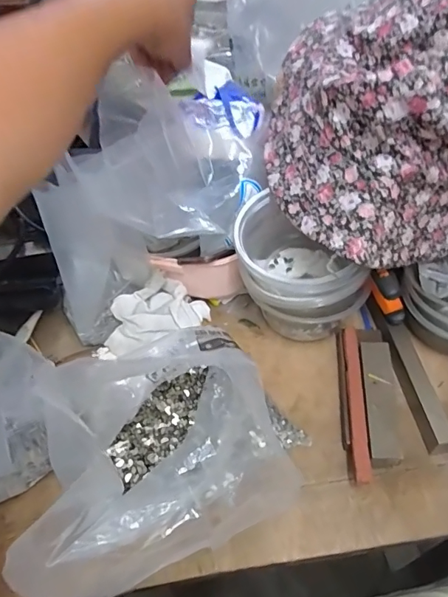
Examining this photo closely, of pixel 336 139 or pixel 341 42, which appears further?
pixel 341 42

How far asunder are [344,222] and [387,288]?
0.08 m

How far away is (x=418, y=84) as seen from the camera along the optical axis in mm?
280

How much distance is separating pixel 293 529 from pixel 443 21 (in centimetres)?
38.8

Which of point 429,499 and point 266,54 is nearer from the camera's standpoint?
point 429,499

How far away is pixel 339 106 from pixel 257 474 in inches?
11.12

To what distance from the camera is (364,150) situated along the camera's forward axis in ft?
1.08

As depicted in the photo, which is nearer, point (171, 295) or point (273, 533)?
point (273, 533)

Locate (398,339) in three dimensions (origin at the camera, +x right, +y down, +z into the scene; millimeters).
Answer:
(167, 40, 407)

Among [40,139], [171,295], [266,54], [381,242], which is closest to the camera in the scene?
[40,139]

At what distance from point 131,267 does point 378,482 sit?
0.29 metres

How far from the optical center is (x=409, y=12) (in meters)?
0.34

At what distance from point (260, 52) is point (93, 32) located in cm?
35.8

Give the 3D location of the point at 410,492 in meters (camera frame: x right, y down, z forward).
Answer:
(0.148, 0.154, 0.324)

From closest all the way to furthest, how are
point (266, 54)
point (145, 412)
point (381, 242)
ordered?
point (381, 242) → point (145, 412) → point (266, 54)

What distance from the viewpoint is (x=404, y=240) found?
0.36 meters

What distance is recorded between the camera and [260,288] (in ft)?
1.22

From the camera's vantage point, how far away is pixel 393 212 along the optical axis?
1.096 feet

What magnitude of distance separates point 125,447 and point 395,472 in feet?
0.72

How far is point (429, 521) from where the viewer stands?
307 mm

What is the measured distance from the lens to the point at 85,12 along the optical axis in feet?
1.02

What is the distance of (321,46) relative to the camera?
418mm

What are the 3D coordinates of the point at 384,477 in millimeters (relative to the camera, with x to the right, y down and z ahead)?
(130, 145, 333)
